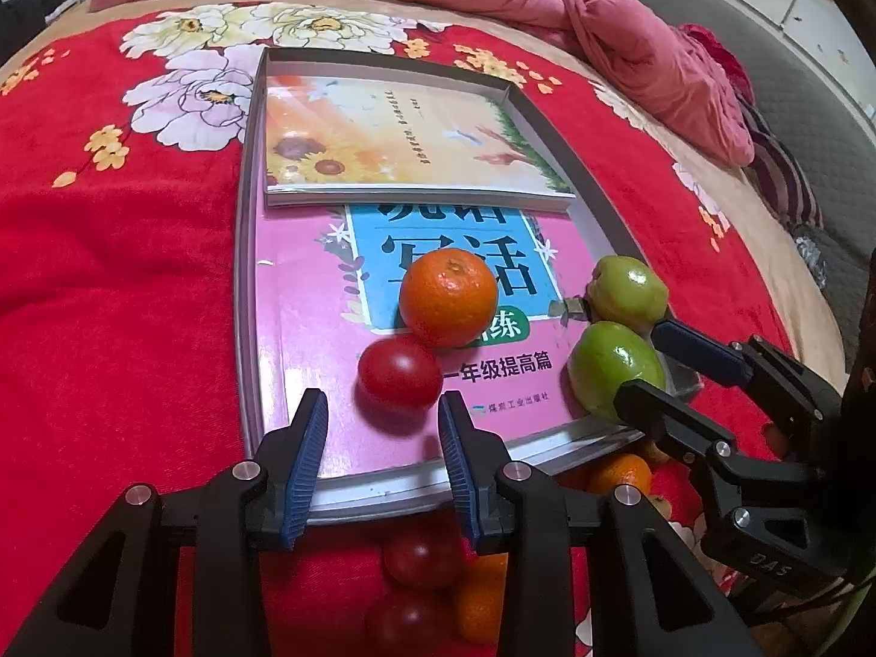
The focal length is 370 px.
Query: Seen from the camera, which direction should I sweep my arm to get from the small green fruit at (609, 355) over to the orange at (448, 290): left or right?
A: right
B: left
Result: B
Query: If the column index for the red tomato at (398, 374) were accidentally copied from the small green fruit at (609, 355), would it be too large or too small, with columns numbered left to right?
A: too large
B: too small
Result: A
